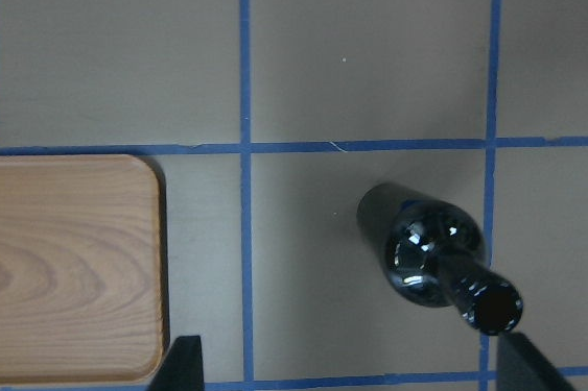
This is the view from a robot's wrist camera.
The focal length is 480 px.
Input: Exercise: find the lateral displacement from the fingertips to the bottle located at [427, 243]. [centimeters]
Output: 6.4 cm to the right
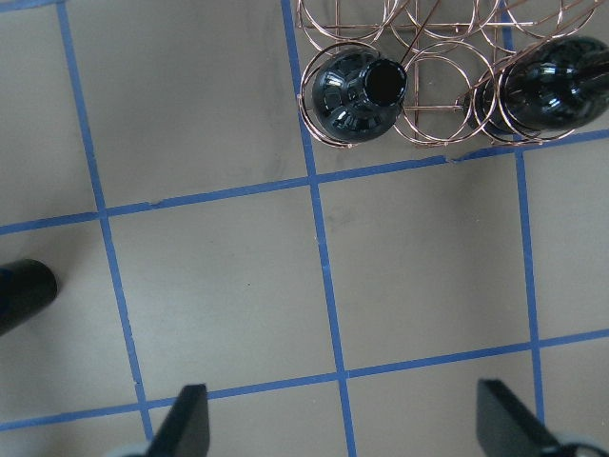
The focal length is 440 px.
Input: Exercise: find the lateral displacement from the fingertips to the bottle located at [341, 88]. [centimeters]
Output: 1.3 cm to the right
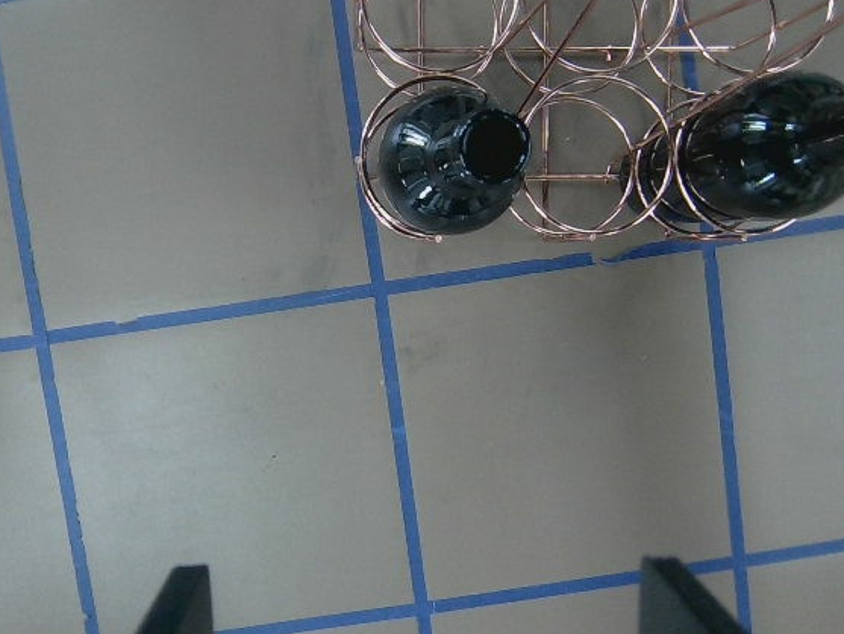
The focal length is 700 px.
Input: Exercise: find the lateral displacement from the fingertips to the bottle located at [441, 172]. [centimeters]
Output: 2.1 cm to the right
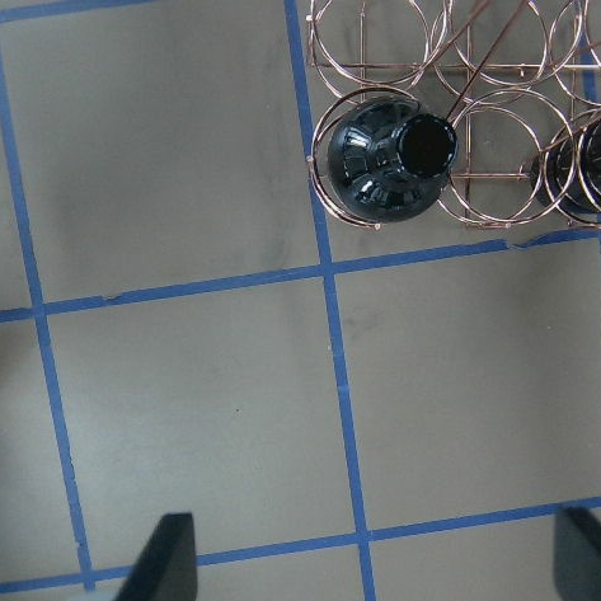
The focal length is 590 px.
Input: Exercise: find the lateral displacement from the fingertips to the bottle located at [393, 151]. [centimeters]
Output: 1.8 cm to the right
